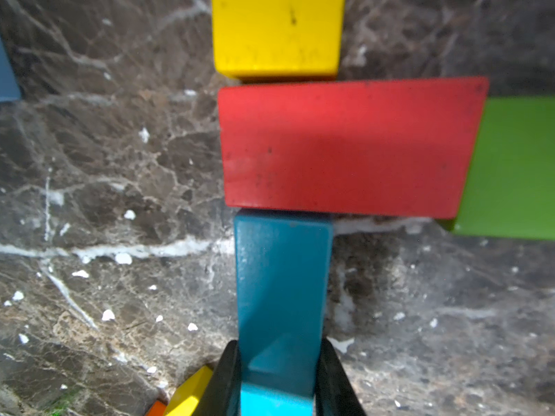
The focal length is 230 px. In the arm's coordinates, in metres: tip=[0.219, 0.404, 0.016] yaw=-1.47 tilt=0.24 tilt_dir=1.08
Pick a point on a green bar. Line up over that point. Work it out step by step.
Green bar: at (537, 169)
Going straight down, the gripper lands at: (278, 344)
Error right in the image ~ 0.059 m
Error up in the image ~ 0.070 m
Image right, in the arm's axes = (cos(yaw), sin(yaw)) = (cos(-1.47), sin(-1.47)) = (0.101, -0.995)
Image up, in the arm's axes = (-sin(yaw), cos(yaw)) = (0.995, 0.101)
Move = error right * image right + error up * image up = 0.059 * (0.101, -0.995) + 0.070 * (0.995, 0.101) = (0.076, -0.052) m
Goal = tip + move = (0.219, 0.404) + (0.076, -0.052) = (0.295, 0.352) m
Distance to move = sqrt(0.076**2 + (-0.052)**2) = 0.092 m
Lined up before moving (within 0.02 m)? 0.092 >= 0.02, so no
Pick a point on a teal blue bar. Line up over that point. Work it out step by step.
Teal blue bar: at (282, 281)
Going straight down, the gripper lands at: (278, 344)
Error right in the image ~ 0.004 m
Error up in the image ~ 0.039 m
Image right, in the arm's axes = (cos(yaw), sin(yaw)) = (cos(-1.47), sin(-1.47)) = (0.101, -0.995)
Image up, in the arm's axes = (-sin(yaw), cos(yaw)) = (0.995, 0.101)
Move = error right * image right + error up * image up = 0.004 * (0.101, -0.995) + 0.039 * (0.995, 0.101) = (0.039, 0.000) m
Goal = tip + move = (0.219, 0.404) + (0.039, 0.000) = (0.258, 0.404) m
Distance to move = sqrt(0.039**2 + 0.000**2) = 0.039 m
Lined up before moving (within 0.02 m)? 0.039 >= 0.02, so no
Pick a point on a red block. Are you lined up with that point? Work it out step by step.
Red block: at (346, 148)
Going straight down, the gripper lands at: (278, 344)
Error right in the image ~ 0.018 m
Error up in the image ~ 0.074 m
Image right, in the arm's axes = (cos(yaw), sin(yaw)) = (cos(-1.47), sin(-1.47)) = (0.101, -0.995)
Image up, in the arm's axes = (-sin(yaw), cos(yaw)) = (0.995, 0.101)
Move = error right * image right + error up * image up = 0.018 * (0.101, -0.995) + 0.074 * (0.995, 0.101) = (0.075, -0.010) m
Goal = tip + move = (0.219, 0.404) + (0.075, -0.010) = (0.294, 0.394) m
Distance to move = sqrt(0.075**2 + (-0.010)**2) = 0.076 m
Lined up (within 0.02 m)? 0.076 >= 0.02, so no
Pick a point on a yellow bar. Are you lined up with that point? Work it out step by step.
Yellow bar: at (277, 35)
Going straight down, the gripper lands at: (278, 344)
Error right in the image ~ 0.002 m
Error up in the image ~ 0.096 m
Image right, in the arm's axes = (cos(yaw), sin(yaw)) = (cos(-1.47), sin(-1.47)) = (0.101, -0.995)
Image up, in the arm's axes = (-sin(yaw), cos(yaw)) = (0.995, 0.101)
Move = error right * image right + error up * image up = 0.002 * (0.101, -0.995) + 0.096 * (0.995, 0.101) = (0.096, 0.008) m
Goal = tip + move = (0.219, 0.404) + (0.096, 0.008) = (0.315, 0.412) m
Distance to move = sqrt(0.096**2 + 0.008**2) = 0.096 m
Lined up (within 0.02 m)? 0.096 >= 0.02, so no
